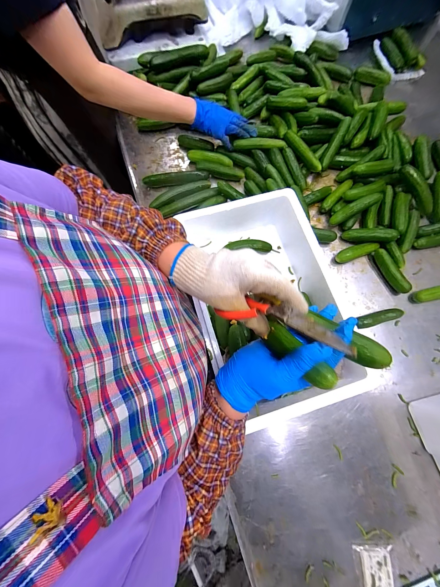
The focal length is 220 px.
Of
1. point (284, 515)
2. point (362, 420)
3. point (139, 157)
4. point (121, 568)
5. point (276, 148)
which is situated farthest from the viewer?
point (139, 157)

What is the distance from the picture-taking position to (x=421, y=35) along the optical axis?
752 millimetres

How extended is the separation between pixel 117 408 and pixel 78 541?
69mm

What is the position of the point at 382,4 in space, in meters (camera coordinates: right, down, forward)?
(0.483, -0.857, 0.641)

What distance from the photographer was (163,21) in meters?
0.615

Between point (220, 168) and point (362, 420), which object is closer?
point (362, 420)

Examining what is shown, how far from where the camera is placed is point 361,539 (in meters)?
0.399

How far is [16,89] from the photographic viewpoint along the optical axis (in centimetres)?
49.8

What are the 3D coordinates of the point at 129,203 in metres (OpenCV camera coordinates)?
(-0.123, -0.122, 0.294)

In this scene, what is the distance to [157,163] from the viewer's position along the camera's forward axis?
24.65 inches

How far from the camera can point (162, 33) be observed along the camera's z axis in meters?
0.640

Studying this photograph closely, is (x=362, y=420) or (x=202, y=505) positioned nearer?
(x=202, y=505)

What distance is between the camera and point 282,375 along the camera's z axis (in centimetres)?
22.9

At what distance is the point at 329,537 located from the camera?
0.403 m

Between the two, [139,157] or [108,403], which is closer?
[108,403]

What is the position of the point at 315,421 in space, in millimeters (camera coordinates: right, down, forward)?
(201, 269, 454)

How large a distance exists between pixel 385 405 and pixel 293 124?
73.0 centimetres

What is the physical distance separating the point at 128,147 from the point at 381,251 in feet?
2.460

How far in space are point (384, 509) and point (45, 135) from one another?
3.802 ft

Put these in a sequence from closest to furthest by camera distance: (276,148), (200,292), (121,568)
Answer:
(121,568), (200,292), (276,148)

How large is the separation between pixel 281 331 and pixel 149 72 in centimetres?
81.9

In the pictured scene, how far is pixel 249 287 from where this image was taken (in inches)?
9.37

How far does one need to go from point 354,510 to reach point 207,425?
0.399 metres
